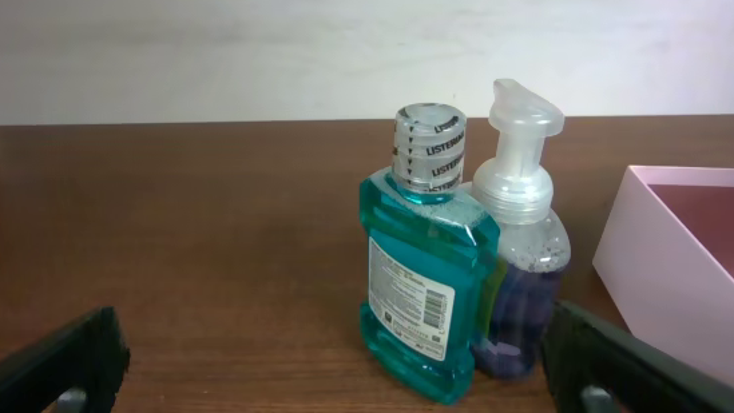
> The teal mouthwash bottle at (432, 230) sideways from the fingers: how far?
right: 4.4 cm
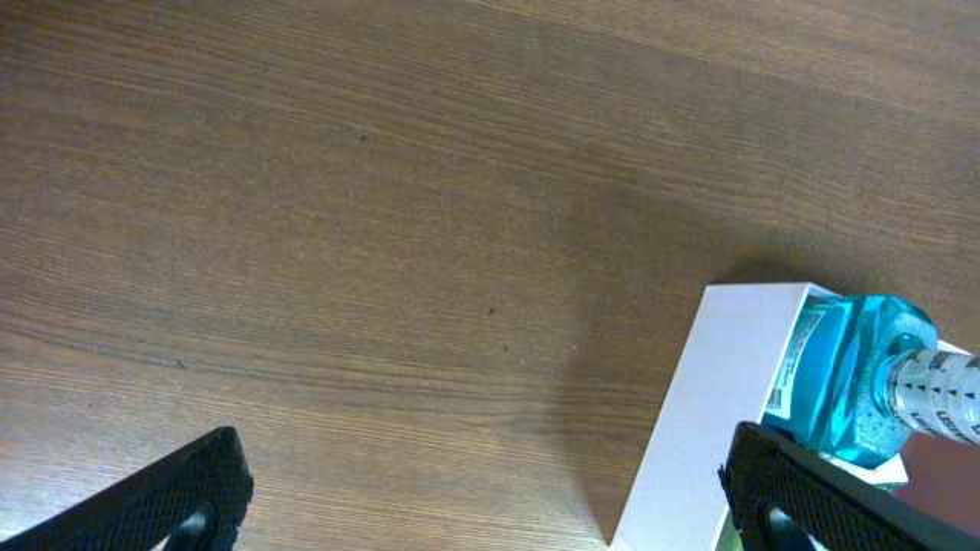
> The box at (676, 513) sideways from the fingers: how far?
right: 10.7 cm
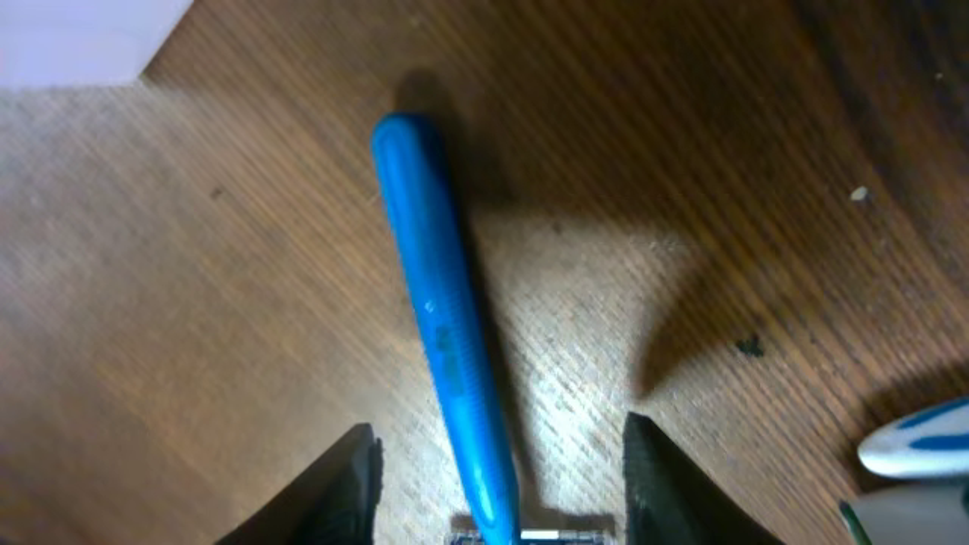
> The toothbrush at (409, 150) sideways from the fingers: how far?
left: 1.2 cm
